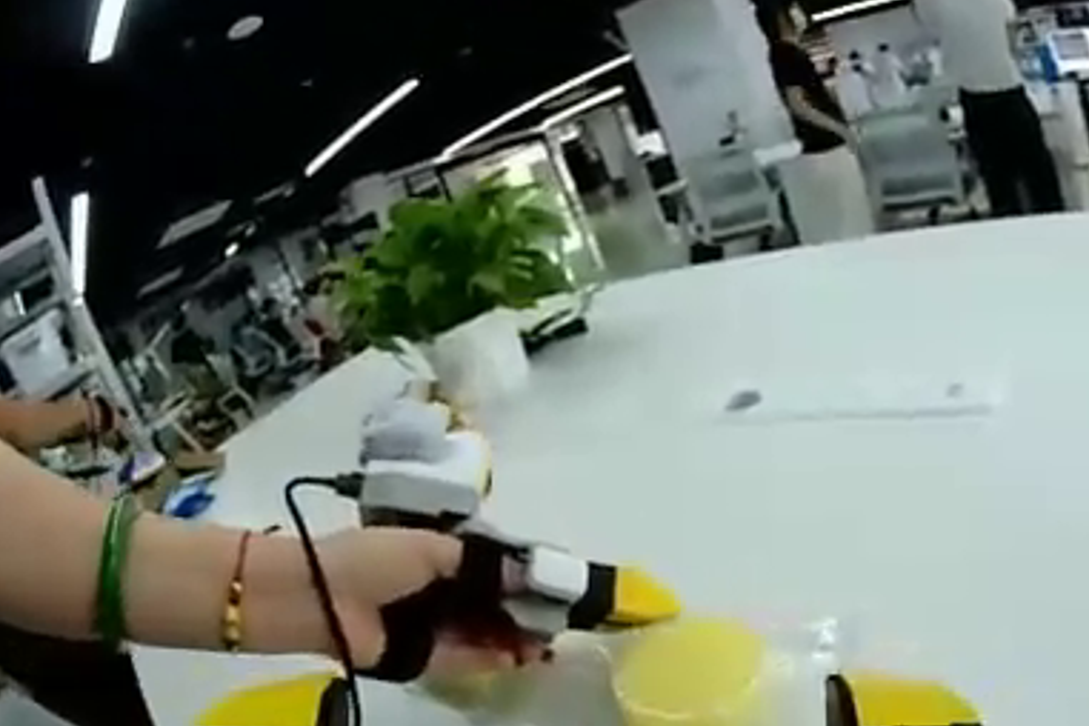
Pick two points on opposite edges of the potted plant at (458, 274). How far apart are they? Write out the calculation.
Physical size ≈ 27.8 cm
Edges: (417, 347), (511, 183)
Size in the image = √((511 - 417)² + (347 - 183)²) = 189 px
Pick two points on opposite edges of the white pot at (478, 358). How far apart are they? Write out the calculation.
Physical size ≈ 13.7 cm
Edges: (437, 381), (521, 343)
Size in the image = √((521 - 437)² + (381 - 343)²) = 92 px
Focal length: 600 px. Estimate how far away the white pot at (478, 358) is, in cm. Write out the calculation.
Depth = focal length × physical size / size in the image = 600 × 13.7 / 92 = 89.3 cm
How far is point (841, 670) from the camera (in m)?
0.272
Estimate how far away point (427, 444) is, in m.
0.315
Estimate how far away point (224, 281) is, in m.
4.795
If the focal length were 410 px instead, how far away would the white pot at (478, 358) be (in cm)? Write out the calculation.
Depth = focal length × physical size / size in the image = 410 × 13.7 / 92 = 61.1 cm
